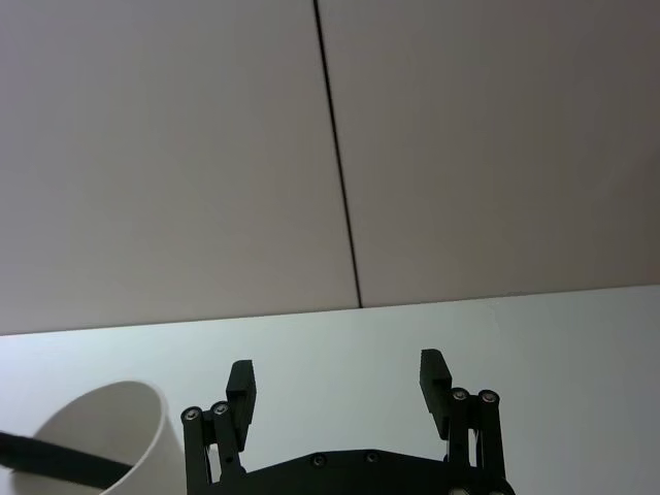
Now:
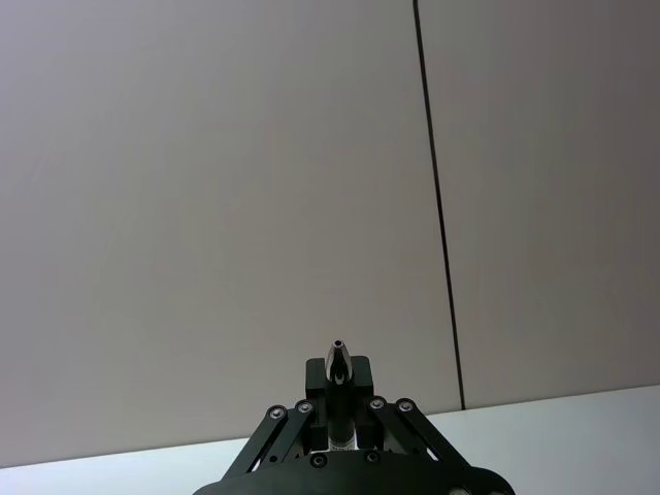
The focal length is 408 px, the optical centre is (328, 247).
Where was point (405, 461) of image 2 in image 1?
on the gripper
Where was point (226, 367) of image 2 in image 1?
[114, 251]
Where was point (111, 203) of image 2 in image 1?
out of view
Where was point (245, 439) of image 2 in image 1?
[146, 320]
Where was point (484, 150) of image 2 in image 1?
[375, 13]
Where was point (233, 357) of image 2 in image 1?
[120, 241]
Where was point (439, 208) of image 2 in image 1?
[326, 85]
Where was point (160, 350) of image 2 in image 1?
[42, 231]
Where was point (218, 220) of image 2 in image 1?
[74, 87]
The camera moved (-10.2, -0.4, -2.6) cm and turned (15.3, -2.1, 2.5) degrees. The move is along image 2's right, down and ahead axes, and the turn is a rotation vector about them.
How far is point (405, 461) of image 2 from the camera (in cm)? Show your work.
Match in image 1: it moves with the camera, so can't triangulate
Depth by eye: about 10.8 cm
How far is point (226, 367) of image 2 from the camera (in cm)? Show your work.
Match in image 1: (114, 251)
Lens distortion: small
Without the rotation = (114, 251) rotated by (-15.3, 2.1, -2.5) degrees = (127, 371)
Disparity in x = 127 - 226 = -99 px
Pixels from centre = 127 - 328 = -201 px
Depth = (focal length * move right - pixels from centre * move ahead) / disparity = (408 * (-10.2) - (-201) * (-2.6)) / (-99) = (-4161.6 - 522.6) / (-99) = -4684.2 / (-99) = 47.3 cm
